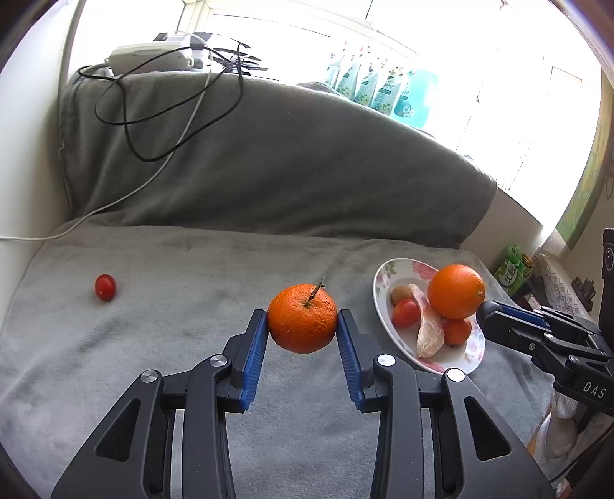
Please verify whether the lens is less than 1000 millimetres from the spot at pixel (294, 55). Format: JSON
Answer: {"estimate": true}
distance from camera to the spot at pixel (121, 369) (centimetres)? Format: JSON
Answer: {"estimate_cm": 13.4}
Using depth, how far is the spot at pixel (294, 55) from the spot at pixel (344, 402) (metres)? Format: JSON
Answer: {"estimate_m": 0.891}
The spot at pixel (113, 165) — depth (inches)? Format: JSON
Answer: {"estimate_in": 8.7}
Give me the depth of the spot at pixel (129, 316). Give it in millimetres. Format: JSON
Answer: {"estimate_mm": 171}
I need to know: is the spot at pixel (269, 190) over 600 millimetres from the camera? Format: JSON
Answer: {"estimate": false}
